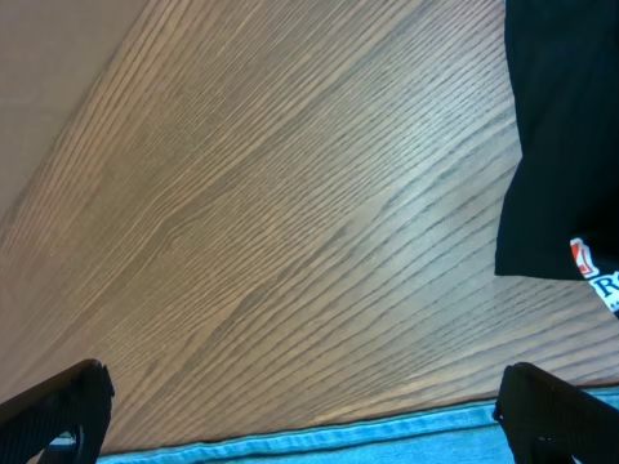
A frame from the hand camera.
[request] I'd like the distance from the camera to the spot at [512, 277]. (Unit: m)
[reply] 0.266 m
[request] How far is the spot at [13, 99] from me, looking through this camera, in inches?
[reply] 14.3 in
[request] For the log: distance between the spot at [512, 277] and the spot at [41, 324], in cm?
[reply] 54.1 cm
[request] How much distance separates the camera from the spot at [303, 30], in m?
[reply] 0.299 m
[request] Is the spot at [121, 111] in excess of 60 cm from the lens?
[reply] No
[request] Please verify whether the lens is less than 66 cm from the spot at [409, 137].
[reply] Yes
